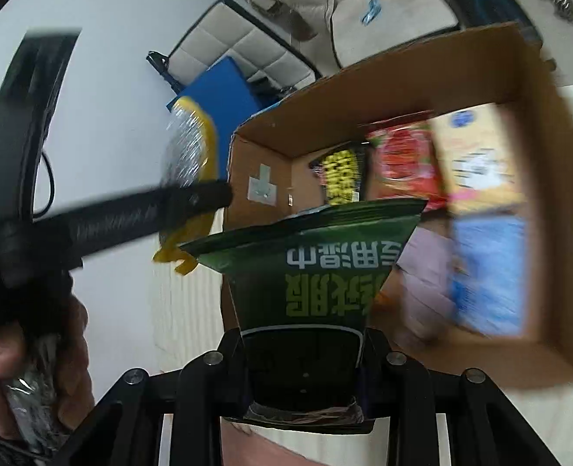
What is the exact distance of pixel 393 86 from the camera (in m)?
0.20

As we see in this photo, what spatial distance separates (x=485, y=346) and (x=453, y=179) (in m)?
0.15

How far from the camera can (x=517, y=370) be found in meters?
0.15

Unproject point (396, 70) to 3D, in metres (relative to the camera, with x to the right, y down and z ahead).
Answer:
(0.087, -0.134, 0.177)

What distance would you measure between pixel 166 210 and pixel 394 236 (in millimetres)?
97

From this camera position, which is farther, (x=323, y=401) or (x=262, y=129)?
(x=262, y=129)

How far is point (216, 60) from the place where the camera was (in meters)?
0.77

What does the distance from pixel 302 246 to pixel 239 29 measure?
870 mm

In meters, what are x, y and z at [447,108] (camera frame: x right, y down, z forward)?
(0.154, -0.123, 0.206)

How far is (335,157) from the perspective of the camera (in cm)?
27.7

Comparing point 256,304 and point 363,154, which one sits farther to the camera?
point 363,154

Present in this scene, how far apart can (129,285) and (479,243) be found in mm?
824

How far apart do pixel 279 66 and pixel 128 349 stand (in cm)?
102.5

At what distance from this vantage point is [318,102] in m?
0.23

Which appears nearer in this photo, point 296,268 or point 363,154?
point 296,268

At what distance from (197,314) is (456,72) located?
556 mm

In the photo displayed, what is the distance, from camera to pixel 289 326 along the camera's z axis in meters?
0.07

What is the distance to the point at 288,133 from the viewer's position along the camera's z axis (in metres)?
0.29

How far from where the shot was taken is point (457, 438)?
45 millimetres

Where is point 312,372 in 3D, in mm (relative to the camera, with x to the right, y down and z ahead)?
(8, 43, 74)

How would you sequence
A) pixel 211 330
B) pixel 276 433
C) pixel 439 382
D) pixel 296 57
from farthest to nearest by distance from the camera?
pixel 296 57 > pixel 211 330 > pixel 276 433 > pixel 439 382

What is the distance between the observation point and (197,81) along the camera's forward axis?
0.77 metres

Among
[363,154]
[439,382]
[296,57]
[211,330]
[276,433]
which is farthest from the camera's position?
[296,57]
